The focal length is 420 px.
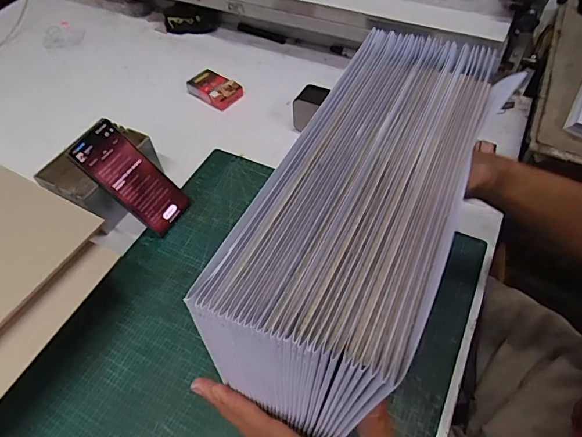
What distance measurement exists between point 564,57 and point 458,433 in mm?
621

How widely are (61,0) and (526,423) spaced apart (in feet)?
4.558

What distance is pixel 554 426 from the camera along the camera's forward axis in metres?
0.513

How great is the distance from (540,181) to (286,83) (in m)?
0.530

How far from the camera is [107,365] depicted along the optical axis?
491mm

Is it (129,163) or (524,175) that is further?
(129,163)

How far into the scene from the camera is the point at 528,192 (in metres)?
0.414

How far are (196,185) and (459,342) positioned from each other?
0.440 metres

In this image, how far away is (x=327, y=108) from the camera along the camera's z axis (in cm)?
26.1

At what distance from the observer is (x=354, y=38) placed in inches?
31.25

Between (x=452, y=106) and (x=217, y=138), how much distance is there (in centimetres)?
52.3

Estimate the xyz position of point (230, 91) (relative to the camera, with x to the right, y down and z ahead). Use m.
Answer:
(-0.113, -0.237, 0.777)

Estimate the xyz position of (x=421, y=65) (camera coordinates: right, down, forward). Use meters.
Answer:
(0.089, -0.104, 0.284)

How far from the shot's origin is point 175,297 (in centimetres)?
54.1

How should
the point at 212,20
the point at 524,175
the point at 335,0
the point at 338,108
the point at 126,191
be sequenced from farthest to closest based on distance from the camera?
the point at 212,20 → the point at 335,0 → the point at 126,191 → the point at 524,175 → the point at 338,108

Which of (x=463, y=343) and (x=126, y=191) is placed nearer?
(x=463, y=343)

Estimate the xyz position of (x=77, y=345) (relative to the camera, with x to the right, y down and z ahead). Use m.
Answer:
(-0.259, 0.154, 0.506)

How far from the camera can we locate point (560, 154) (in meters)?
0.555

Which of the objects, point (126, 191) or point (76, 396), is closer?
point (76, 396)

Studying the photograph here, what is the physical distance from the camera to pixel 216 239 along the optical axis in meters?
0.596

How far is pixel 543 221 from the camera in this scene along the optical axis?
42.8 cm

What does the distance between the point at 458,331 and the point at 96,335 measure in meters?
0.439

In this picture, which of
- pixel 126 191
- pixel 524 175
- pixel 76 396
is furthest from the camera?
pixel 126 191
